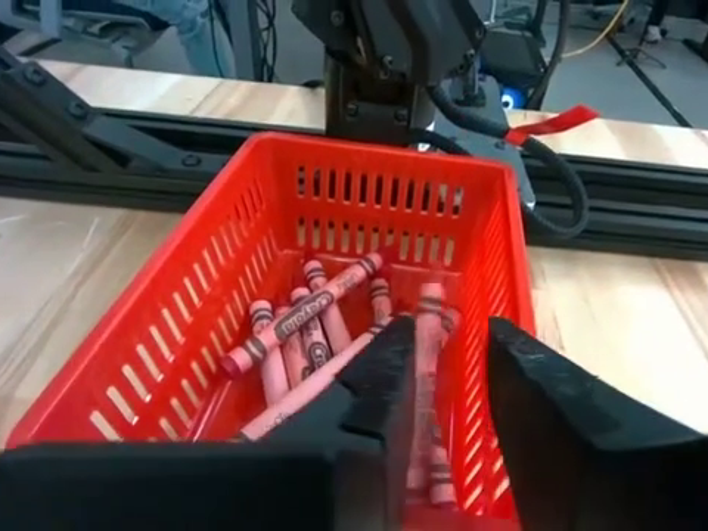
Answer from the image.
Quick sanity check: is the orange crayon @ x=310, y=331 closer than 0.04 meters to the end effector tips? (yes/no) No.
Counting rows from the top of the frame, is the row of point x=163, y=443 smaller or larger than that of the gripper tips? Larger.
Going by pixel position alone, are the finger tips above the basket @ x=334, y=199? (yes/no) No.
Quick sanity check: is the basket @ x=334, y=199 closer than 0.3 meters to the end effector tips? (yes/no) Yes.
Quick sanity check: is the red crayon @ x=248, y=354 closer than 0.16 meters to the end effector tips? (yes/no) Yes.
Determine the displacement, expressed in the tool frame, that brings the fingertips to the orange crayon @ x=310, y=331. Left: 0.049 meters, down: 0.032 meters and forward: 0.065 meters.
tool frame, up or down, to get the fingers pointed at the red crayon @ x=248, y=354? Down.
